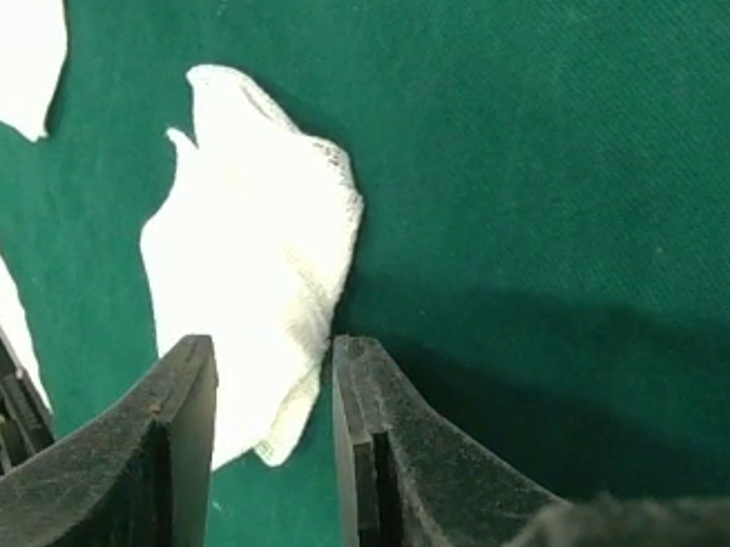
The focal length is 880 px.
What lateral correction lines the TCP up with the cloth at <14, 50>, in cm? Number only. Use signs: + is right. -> -7.6
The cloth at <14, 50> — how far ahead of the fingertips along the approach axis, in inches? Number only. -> 4.7
